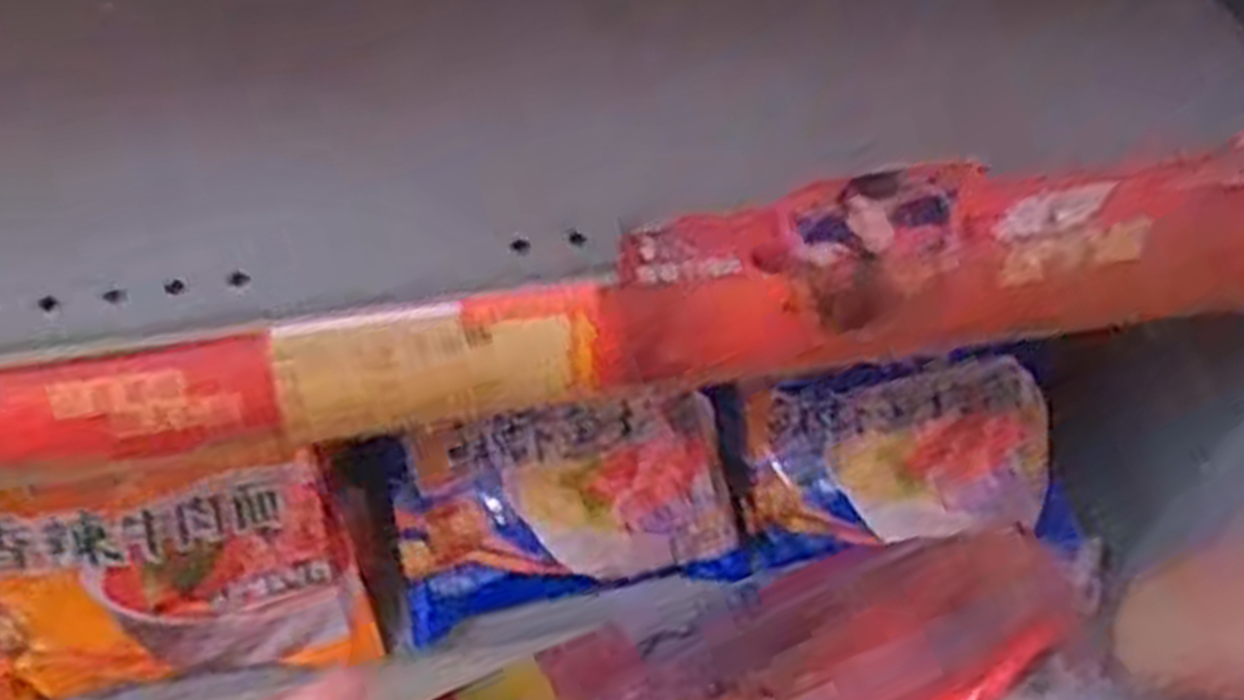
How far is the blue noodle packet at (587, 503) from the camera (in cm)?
57.2
